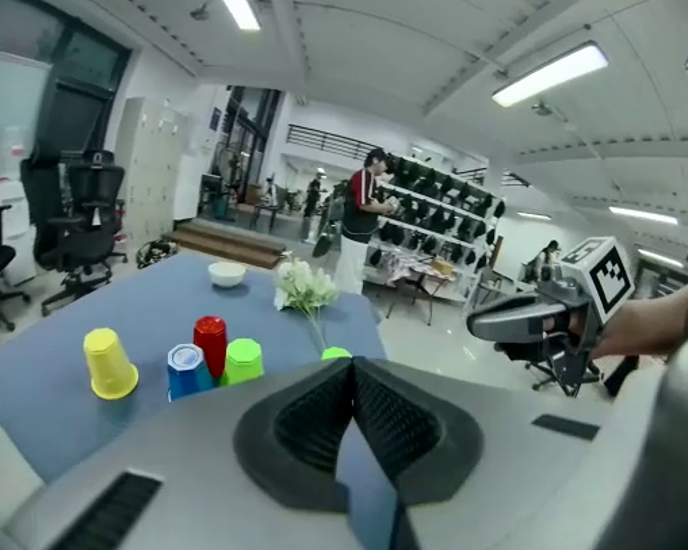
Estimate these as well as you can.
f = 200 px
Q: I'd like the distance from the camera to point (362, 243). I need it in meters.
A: 1.99 m
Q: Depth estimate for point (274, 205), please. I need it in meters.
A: 3.33 m
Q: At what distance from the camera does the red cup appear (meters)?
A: 0.27 m
